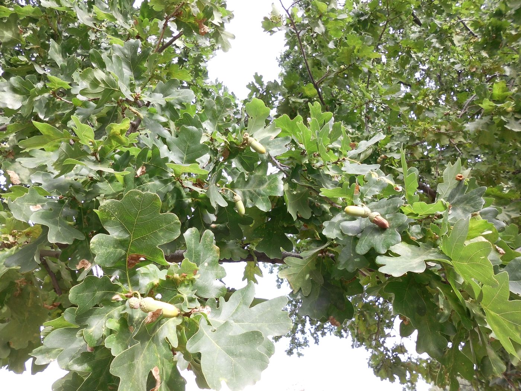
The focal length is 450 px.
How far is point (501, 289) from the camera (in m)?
0.370
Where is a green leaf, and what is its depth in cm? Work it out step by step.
Position in the image: (133, 229)
Edges: (90, 245), (174, 214)
Size in the image = sqrt((174 - 90)^2 + (245 - 214)^2) = 90 px
Physical size ≈ 7.2 cm
Depth = focal length * physical size / size in the image = 450 * 7.2 / 90 = 36.0 cm
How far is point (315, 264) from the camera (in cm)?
50.0
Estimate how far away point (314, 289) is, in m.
0.493
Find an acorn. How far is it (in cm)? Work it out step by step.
Position in the image: (158, 305)
Edges: (139, 302), (178, 312)
Size in the image = sqrt((178 - 139)^2 + (312 - 302)^2) = 40 px
Physical size ≈ 3.1 cm
Depth = focal length * physical size / size in the image = 450 * 3.1 / 40 = 34.9 cm
